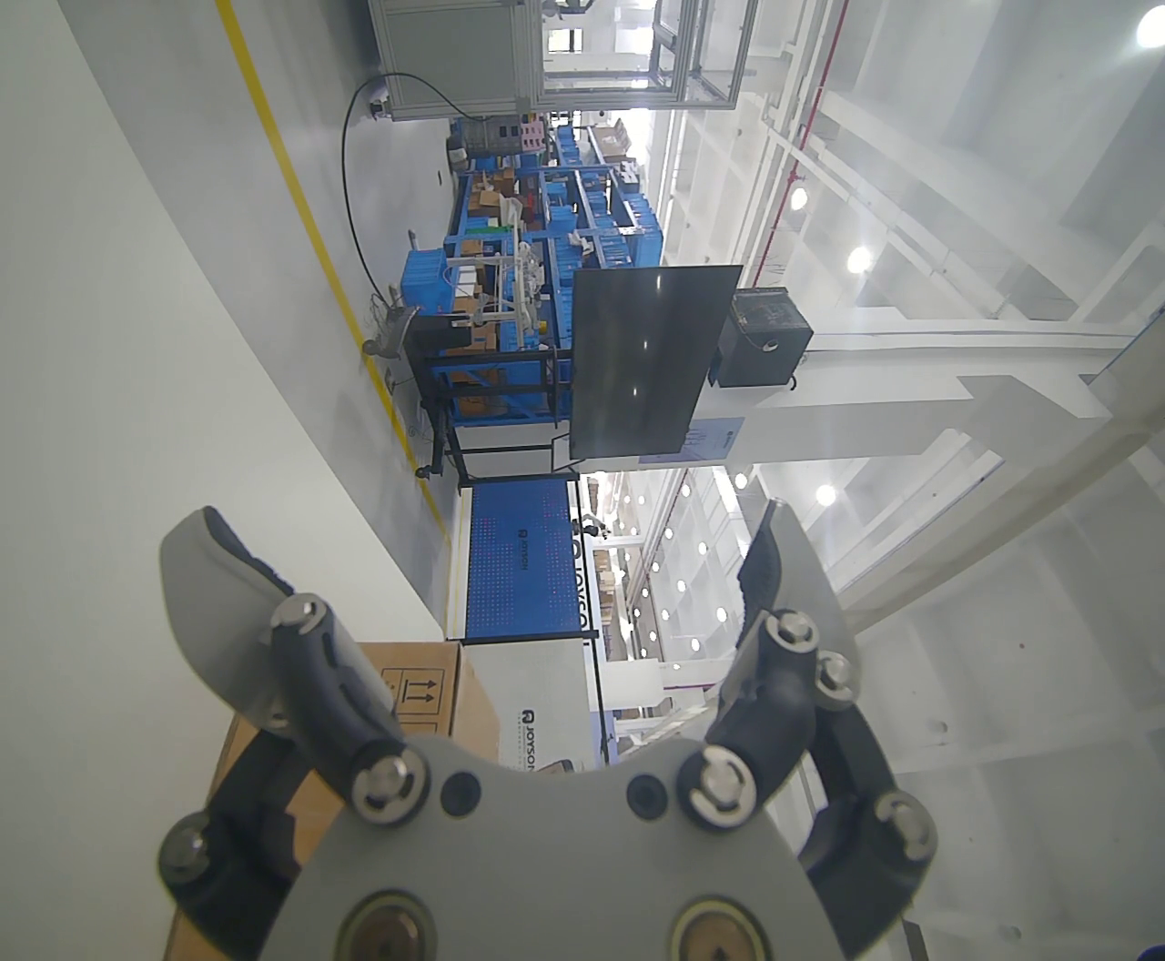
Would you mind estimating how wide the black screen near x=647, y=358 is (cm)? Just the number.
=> 78.4
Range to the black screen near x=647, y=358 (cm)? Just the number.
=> 240.9
